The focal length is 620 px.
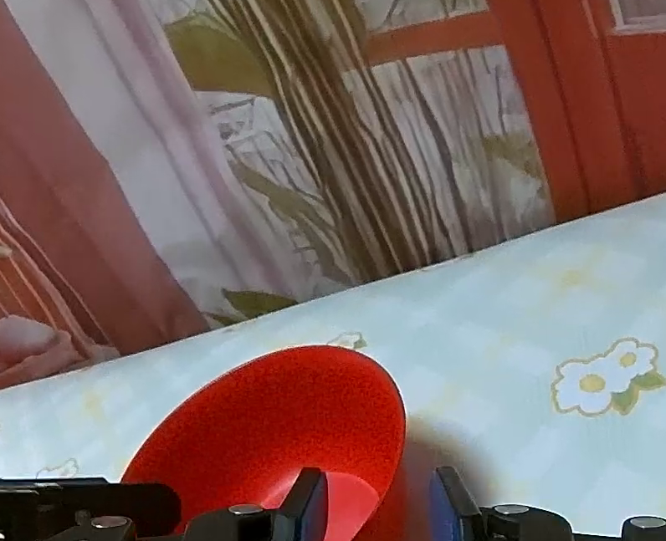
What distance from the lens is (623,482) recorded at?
18.0cm

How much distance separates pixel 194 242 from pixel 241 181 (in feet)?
0.23

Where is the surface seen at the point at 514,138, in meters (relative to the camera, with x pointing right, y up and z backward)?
(0.105, 0.079, -0.350)

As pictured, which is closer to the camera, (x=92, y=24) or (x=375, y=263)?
(x=92, y=24)

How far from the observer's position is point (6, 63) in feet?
1.28

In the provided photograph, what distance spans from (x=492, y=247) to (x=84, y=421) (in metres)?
0.29

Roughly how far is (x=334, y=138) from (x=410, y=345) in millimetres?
149

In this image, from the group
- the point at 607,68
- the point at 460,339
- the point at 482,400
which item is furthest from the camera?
the point at 607,68

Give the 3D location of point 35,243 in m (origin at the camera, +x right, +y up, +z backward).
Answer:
(-0.251, 0.027, -0.486)

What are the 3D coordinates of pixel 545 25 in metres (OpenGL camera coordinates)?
(0.113, 0.138, -0.314)

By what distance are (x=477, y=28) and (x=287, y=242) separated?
198 mm

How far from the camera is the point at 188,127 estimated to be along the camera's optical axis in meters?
0.40

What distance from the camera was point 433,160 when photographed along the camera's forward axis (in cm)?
37.3

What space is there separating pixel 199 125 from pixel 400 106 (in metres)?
0.13

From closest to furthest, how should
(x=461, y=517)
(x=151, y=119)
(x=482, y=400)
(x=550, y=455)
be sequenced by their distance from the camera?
(x=461, y=517), (x=550, y=455), (x=482, y=400), (x=151, y=119)

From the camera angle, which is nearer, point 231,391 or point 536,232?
point 231,391

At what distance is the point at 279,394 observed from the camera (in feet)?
0.72

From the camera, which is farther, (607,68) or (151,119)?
(151,119)

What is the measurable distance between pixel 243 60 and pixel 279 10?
4.0 cm

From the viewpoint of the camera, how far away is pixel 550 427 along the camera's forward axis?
0.705ft

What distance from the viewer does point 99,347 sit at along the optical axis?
0.55 meters

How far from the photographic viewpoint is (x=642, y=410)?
20.1 cm

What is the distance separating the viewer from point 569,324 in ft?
0.85
